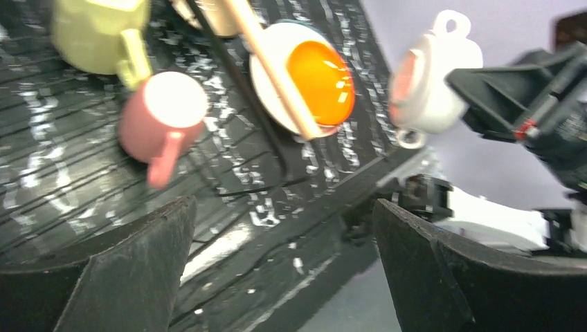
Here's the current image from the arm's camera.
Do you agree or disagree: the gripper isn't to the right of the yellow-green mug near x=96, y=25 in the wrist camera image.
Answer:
Disagree.
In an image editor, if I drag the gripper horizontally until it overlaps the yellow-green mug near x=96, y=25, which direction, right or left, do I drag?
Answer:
Left.
